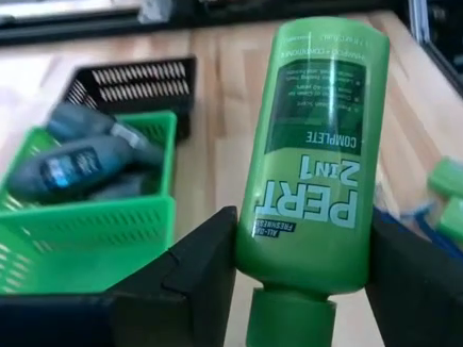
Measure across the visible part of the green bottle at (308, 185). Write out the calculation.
Real size ≈ 3.5 cm
Endpoints: (247, 180), (373, 191)
Size in the image = √((373 − 247)² + (191 − 180)²) = 126 px
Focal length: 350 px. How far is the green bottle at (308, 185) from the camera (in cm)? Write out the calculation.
Depth = focal length × real size ÷ size in the image = 350 × 3.5 ÷ 126 = 9.7 cm
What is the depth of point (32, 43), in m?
0.58
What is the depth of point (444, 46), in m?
0.64
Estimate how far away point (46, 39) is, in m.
0.58
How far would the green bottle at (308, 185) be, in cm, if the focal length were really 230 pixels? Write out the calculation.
Depth = focal length × real size ÷ size in the image = 230 × 3.5 ÷ 126 = 6.4 cm
